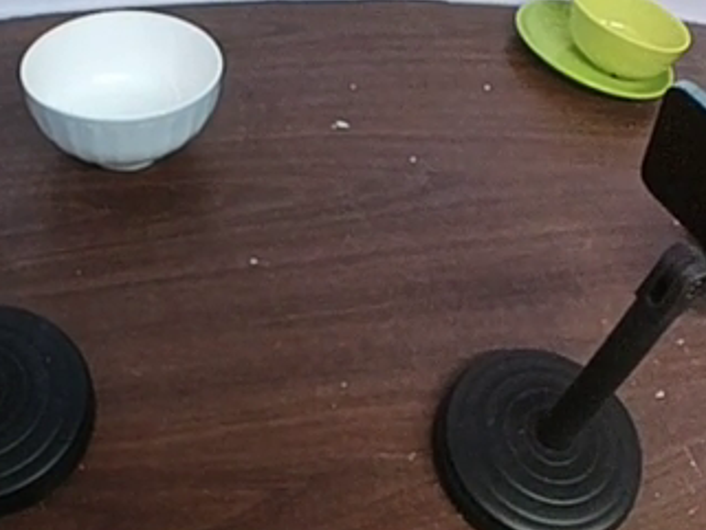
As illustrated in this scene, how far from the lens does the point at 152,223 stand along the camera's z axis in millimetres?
418

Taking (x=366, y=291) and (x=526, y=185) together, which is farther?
(x=526, y=185)

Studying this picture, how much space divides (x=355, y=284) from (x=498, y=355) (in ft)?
0.292

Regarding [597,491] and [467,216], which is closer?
[597,491]

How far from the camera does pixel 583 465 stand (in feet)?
1.124

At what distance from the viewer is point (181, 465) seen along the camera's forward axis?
32.4 cm

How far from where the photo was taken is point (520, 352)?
387 mm

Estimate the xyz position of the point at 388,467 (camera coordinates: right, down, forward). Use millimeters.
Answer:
(18, 96, 343)

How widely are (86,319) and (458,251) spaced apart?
0.720 feet

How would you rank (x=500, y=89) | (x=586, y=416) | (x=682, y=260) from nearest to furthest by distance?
(x=682, y=260)
(x=586, y=416)
(x=500, y=89)

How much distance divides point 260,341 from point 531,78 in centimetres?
35.3

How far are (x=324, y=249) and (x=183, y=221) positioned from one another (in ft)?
0.275

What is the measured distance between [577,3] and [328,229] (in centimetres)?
32.5

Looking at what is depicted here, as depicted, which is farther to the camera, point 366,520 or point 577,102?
point 577,102

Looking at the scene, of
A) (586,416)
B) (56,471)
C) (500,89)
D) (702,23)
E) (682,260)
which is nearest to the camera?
(682,260)

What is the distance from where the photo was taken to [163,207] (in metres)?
0.427

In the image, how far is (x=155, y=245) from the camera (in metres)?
0.407

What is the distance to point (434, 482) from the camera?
342 mm

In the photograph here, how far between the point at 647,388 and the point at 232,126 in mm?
311

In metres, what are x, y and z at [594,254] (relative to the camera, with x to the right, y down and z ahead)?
(0.159, -0.008, 0.469)

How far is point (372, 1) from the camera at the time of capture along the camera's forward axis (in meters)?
0.633

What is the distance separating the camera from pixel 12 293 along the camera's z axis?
0.368 m

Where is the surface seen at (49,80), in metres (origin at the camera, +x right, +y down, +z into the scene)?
(-0.182, -0.115, 0.415)
